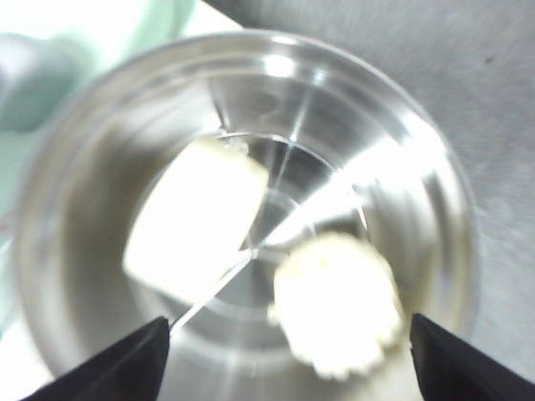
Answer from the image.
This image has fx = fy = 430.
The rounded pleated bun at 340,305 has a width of 5.1 centimetres.
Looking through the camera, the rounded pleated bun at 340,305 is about 16.6 centimetres away.
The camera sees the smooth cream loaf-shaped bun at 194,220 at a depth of 15.3 centimetres.
